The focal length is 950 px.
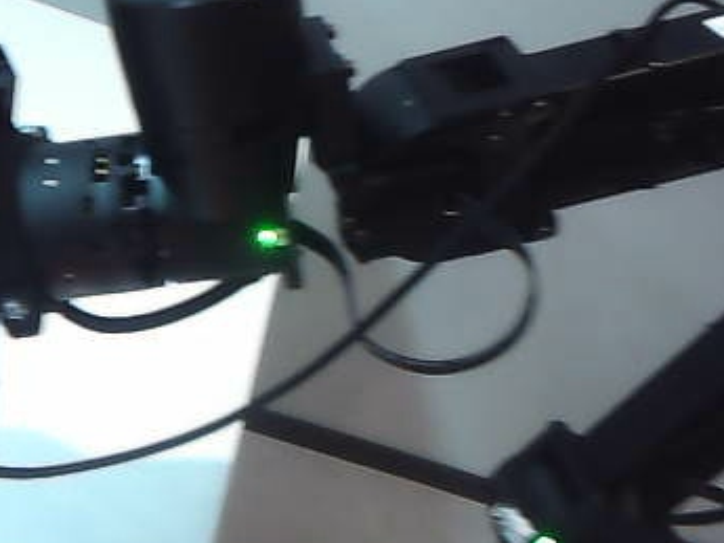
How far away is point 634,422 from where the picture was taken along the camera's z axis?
0.473 metres

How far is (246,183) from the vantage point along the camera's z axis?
301 millimetres

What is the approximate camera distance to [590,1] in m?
1.158

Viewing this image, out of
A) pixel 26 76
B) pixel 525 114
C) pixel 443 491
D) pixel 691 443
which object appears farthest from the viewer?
pixel 443 491

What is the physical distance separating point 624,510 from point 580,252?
0.884 metres

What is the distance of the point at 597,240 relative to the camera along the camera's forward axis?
1.309 meters

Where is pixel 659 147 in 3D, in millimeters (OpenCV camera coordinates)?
(101, -43, 337)

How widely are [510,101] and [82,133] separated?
0.597 m

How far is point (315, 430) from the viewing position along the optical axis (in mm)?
1603

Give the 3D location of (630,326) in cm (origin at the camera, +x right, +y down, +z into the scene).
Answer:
(37.7, 7.7, 138.8)

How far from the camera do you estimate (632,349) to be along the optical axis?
1.411 m

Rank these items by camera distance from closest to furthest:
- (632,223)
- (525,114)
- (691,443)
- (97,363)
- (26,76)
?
(525,114)
(691,443)
(97,363)
(26,76)
(632,223)

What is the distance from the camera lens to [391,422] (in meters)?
1.557

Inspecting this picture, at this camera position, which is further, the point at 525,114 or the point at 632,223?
the point at 632,223

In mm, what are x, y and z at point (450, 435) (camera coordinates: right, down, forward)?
(141, 265, 1560)

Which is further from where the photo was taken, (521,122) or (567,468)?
(567,468)

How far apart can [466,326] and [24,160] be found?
115.4 cm

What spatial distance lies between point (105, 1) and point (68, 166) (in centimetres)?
6.6

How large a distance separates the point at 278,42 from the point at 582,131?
110mm

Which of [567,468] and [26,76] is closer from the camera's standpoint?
[567,468]

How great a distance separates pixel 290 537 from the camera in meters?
1.495

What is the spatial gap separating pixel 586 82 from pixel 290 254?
4.45 inches

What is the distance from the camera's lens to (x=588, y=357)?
4.693 ft
